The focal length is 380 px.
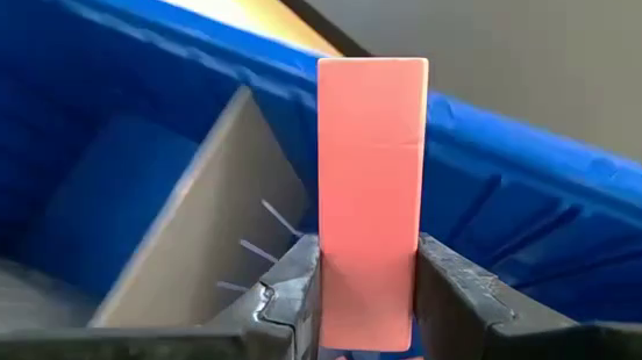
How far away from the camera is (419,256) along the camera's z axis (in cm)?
9.1

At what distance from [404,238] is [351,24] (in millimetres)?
375

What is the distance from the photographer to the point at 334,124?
93 millimetres

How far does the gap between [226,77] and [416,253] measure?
14.7 centimetres

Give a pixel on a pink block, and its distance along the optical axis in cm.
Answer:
(372, 195), 9.4 cm

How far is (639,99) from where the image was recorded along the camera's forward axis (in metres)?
0.351

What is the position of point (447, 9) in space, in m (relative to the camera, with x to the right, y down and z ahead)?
(0.142, -0.191, 0.417)

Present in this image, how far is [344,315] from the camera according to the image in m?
0.100

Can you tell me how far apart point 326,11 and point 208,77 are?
0.881 feet

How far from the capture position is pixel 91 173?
405 millimetres

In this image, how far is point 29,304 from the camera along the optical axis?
24.6 cm

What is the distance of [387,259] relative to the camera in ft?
0.316

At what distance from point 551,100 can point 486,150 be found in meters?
0.257

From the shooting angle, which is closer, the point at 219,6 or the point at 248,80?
the point at 248,80

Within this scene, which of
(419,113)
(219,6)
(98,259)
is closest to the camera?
(419,113)

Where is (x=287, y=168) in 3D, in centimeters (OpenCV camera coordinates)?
(-2.2, -0.7, 25.1)

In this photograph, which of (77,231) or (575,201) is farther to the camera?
(77,231)

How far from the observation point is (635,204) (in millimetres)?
146
